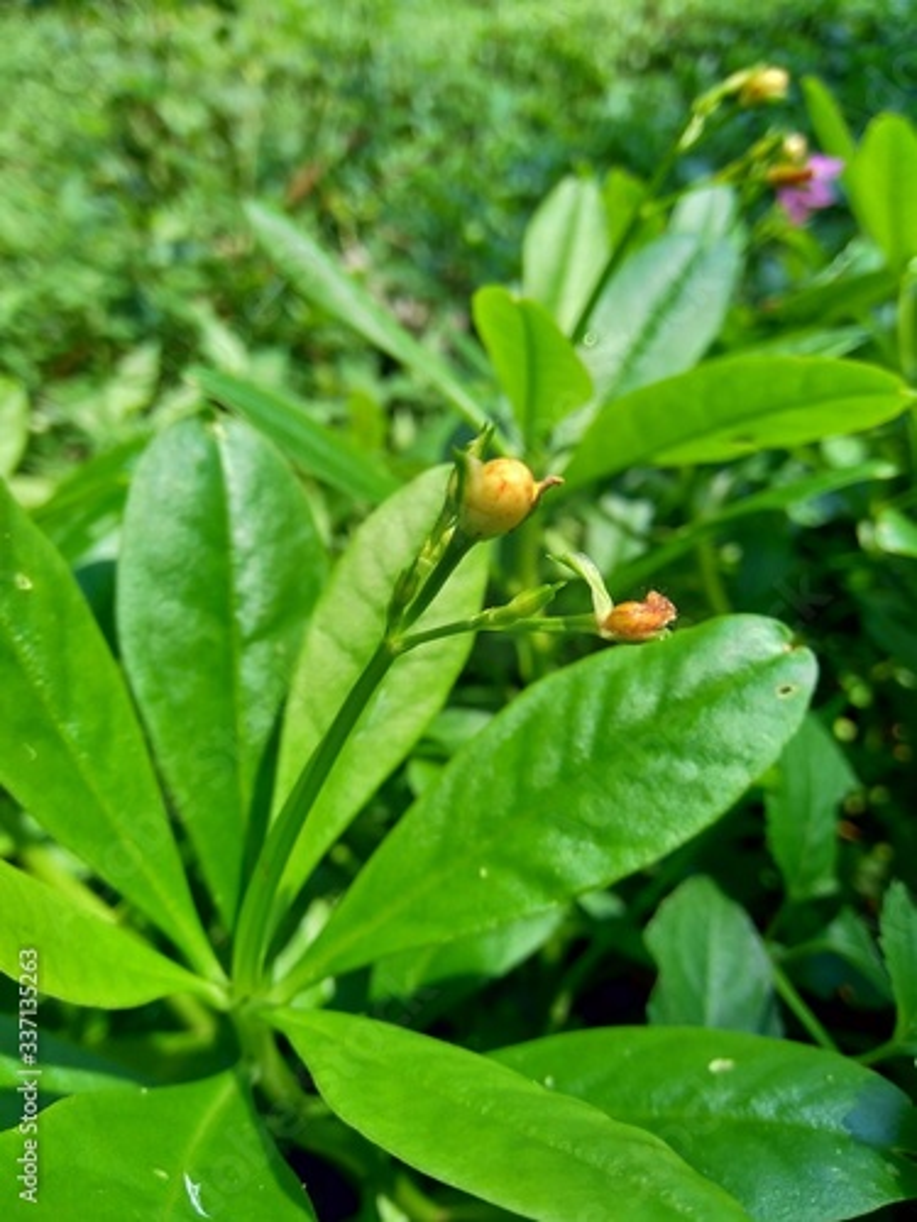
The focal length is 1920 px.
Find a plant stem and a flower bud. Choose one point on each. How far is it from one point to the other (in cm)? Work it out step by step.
Plant stem: pixel (316, 778), depth ≈ 17.2 cm
Flower bud: pixel (497, 497), depth ≈ 15.2 cm
Difference in the image plane ≈ 2.9 cm
Depth difference = 17.2 − 15.2 = 2.0 cm
Straight-line distance = √(difference in the image plane² + depth difference²) = √(2.9² + 2.0²) = 3.5 cm
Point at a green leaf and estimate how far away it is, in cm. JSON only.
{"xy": [578, 788], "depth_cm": 18.5}
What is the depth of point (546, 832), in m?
0.184
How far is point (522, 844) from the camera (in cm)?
18.5
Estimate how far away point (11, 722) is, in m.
0.184
